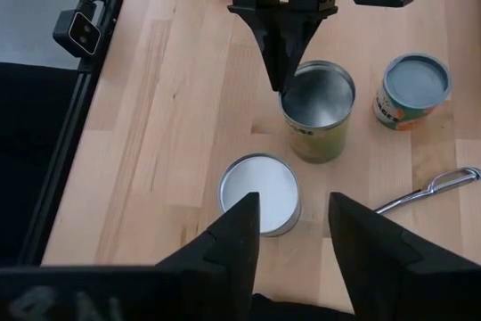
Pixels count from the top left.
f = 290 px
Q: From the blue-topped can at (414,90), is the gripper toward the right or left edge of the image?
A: left
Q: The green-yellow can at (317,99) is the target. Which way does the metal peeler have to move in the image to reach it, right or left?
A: left
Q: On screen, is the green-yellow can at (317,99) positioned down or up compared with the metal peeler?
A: up
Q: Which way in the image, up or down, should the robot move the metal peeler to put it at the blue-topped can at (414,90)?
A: up
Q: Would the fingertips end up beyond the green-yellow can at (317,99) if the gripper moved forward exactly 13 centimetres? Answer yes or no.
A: no
